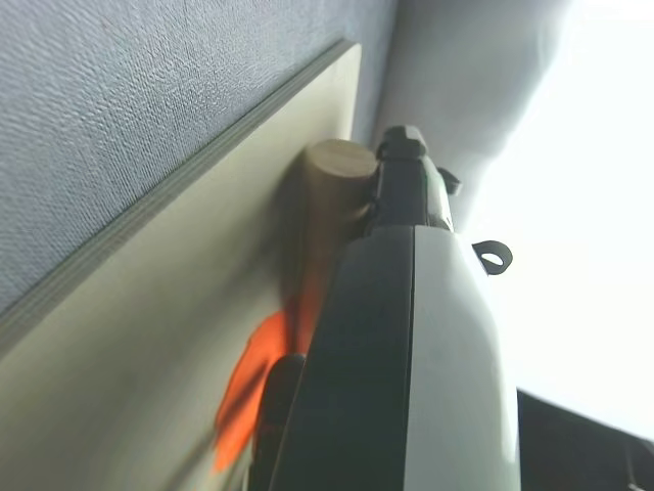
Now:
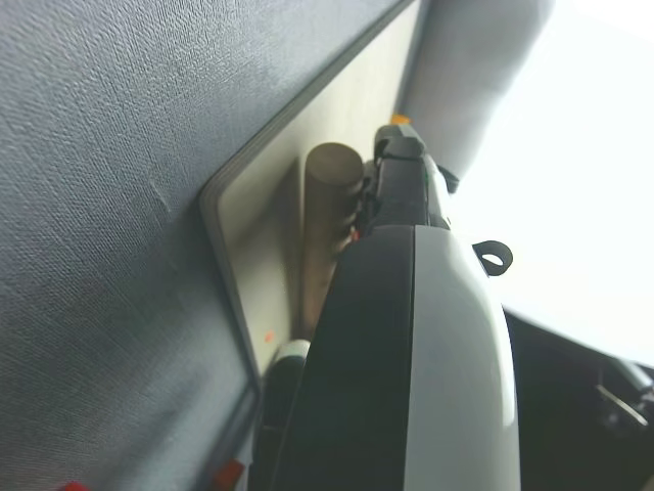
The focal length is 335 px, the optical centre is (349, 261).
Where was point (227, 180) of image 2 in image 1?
moved
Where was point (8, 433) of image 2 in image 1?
out of view
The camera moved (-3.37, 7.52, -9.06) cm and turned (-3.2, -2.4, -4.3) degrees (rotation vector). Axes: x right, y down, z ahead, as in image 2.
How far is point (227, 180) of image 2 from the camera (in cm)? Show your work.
Match in image 1: it moved, so can't triangulate
Estimated depth ≈ 11.1 cm
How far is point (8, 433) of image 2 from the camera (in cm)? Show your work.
Match in image 1: out of view, so can't triangulate
Estimated depth ≈ 7.7 cm
